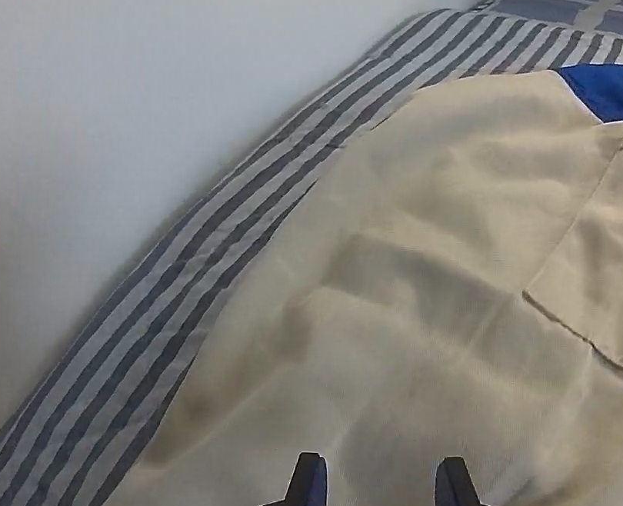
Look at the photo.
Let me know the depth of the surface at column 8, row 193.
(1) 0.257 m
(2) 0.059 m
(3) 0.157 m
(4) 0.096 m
(1) 0.257 m
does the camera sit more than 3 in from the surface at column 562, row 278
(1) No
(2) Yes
(2) Yes
